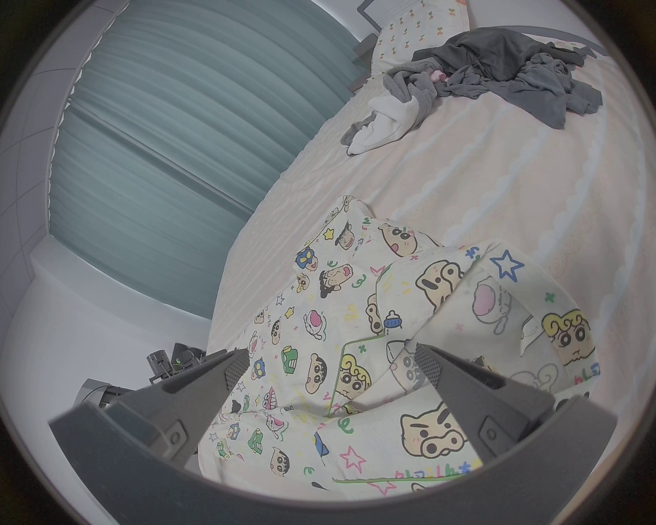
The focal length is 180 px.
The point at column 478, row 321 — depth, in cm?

Estimated at 11.4 cm.

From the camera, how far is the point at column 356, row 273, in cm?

Maybe 23.5 cm.

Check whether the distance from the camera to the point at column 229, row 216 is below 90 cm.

No.

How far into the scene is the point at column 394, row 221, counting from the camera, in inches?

The camera is 8.3 in from the point at column 394, row 221.

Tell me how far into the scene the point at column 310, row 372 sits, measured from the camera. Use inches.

Its depth is about 8.6 in.

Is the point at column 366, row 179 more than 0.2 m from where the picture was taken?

Yes.

